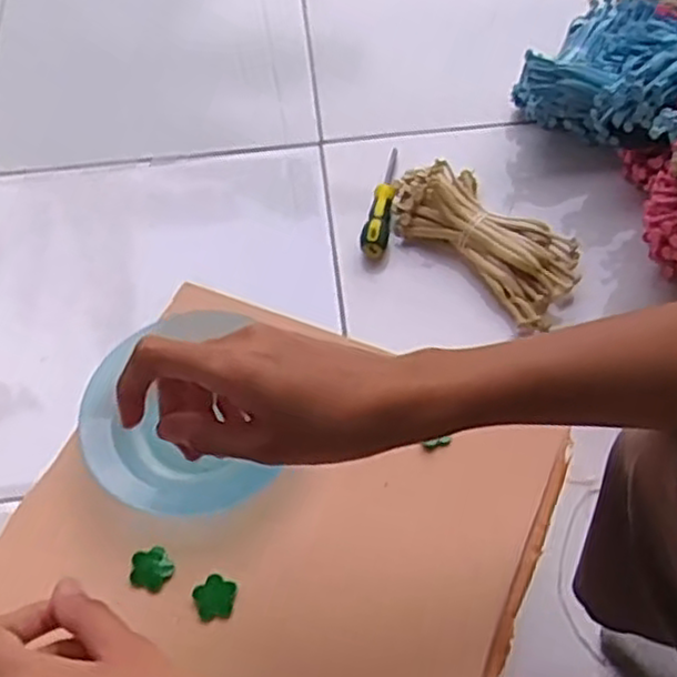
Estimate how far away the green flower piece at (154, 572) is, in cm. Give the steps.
Endpoints: (153, 546), (153, 594)
Real size ≈ 2.7 cm
Size in the image = 594 - 546 = 48 px
Focal length ≈ 790 px
Depth = focal length × real size / size in the image = 790 × 2.7 / 48 = 44.4 cm
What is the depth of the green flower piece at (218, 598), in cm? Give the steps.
Endpoints: (214, 573), (214, 620)
Real size ≈ 2.6 cm
Size in the image = 620 - 573 = 47 px
Depth = focal length × real size / size in the image = 790 × 2.6 / 47 = 43.7 cm
